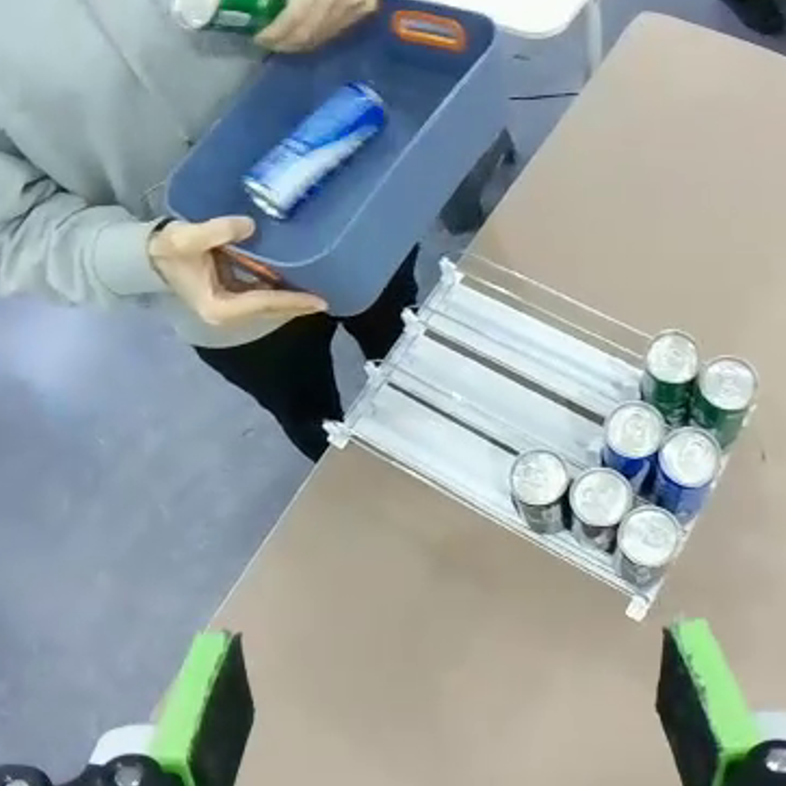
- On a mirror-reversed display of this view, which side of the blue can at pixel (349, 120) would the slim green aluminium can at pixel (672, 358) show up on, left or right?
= left
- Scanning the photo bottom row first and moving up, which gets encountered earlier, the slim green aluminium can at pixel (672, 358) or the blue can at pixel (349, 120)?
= the slim green aluminium can
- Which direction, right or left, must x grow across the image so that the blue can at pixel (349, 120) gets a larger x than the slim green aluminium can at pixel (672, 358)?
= left
